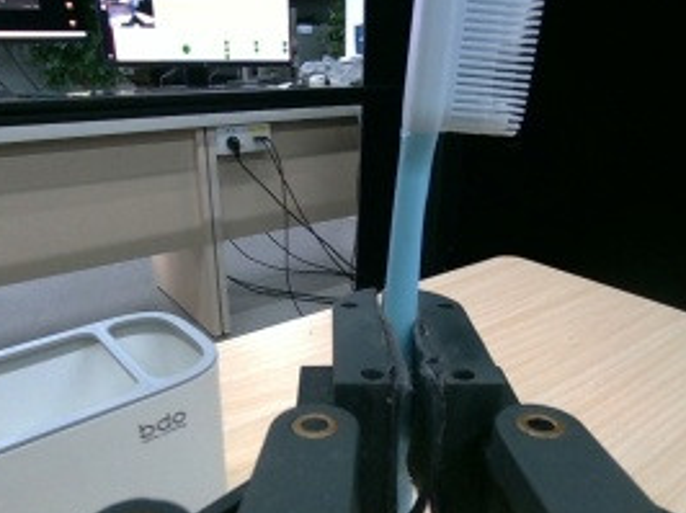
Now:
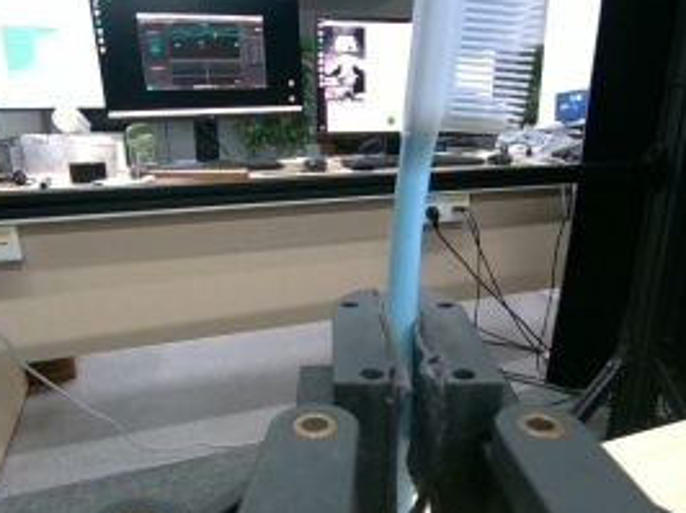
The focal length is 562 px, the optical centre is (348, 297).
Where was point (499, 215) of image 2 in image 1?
[300, 144]
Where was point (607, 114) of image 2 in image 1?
[381, 38]
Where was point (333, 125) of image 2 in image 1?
[123, 52]
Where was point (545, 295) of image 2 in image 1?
[352, 221]
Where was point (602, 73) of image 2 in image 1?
[374, 0]
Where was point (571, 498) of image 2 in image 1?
on the gripper
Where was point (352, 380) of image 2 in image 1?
on the gripper
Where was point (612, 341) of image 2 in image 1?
hidden
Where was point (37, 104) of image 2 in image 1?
out of view
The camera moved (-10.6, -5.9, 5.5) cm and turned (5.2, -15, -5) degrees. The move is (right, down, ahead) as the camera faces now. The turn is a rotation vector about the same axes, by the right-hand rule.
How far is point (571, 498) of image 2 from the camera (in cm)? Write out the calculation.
Same point in image 1: it moves with the camera, so can't triangulate
Depth ≈ 5.8 cm
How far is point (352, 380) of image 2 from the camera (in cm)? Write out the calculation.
Same point in image 1: it moves with the camera, so can't triangulate
Depth ≈ 8.1 cm
